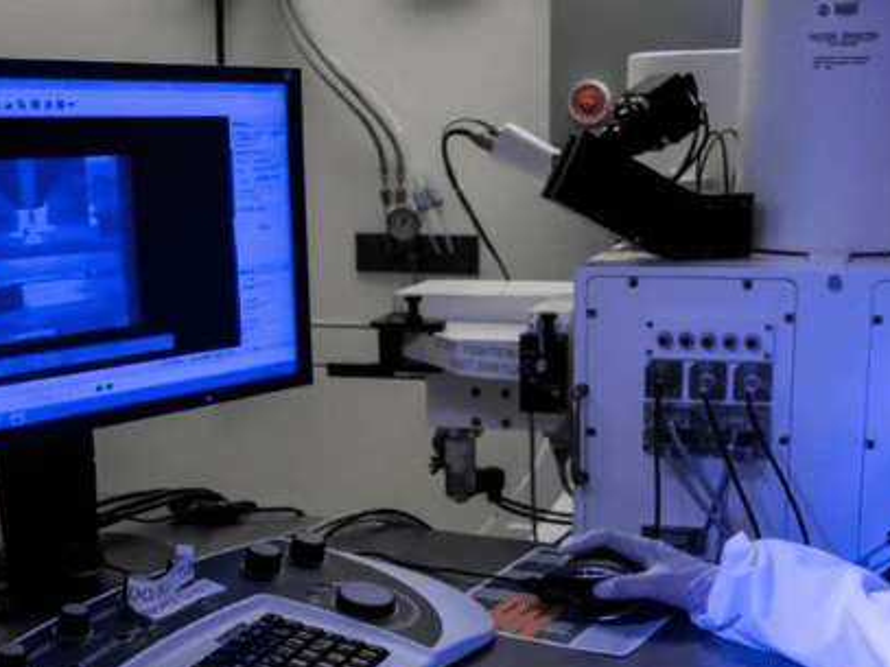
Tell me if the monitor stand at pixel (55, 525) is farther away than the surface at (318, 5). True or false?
False
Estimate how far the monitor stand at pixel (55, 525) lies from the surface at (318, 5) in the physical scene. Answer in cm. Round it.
Approximately 94 cm
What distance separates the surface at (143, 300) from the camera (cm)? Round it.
Approximately 133 cm
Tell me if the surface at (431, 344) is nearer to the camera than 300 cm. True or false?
True
